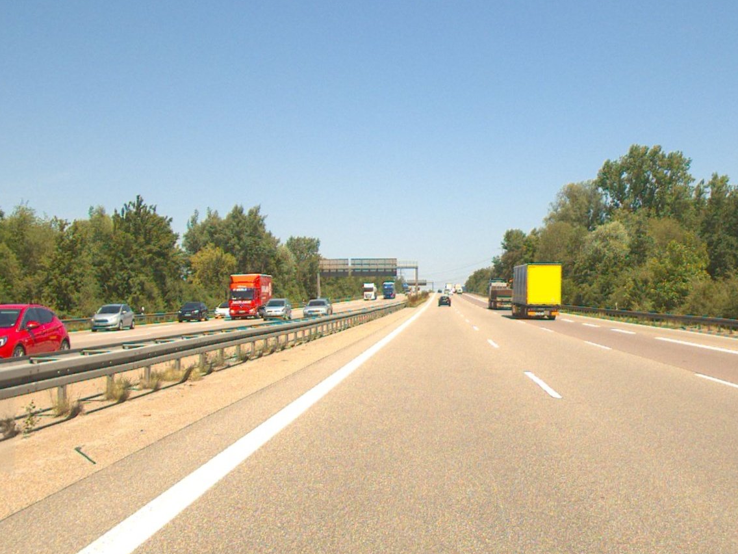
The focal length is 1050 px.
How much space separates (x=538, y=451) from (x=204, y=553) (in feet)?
16.4

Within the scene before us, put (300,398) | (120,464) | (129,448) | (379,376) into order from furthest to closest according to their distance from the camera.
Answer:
1. (379,376)
2. (300,398)
3. (129,448)
4. (120,464)

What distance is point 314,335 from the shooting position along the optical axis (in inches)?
1569

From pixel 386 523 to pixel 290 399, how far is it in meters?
8.93

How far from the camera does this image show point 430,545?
21.6ft

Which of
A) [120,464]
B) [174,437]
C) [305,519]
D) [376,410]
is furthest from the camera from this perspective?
[376,410]

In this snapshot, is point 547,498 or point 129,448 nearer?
point 547,498

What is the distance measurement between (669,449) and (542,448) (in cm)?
134

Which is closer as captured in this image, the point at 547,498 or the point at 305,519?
the point at 305,519

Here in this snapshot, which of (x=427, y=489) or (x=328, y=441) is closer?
(x=427, y=489)

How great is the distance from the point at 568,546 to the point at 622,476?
2680 millimetres

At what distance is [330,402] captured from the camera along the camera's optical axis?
15640 millimetres

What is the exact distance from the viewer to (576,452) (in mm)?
10496

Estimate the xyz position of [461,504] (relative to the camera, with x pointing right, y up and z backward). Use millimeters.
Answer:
(696, -1632, -7859)

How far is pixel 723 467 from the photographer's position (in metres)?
9.52

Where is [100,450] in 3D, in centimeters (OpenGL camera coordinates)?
(-267, -166, -1078)

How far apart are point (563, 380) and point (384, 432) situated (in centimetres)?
848

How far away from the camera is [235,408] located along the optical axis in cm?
1472

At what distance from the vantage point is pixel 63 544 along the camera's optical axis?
6713 mm

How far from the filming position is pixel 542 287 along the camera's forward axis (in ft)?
253

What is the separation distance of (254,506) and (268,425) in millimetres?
4931

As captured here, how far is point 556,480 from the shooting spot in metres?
8.93

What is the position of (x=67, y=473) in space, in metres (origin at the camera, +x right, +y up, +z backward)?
(-2.62, -1.63, -9.44)
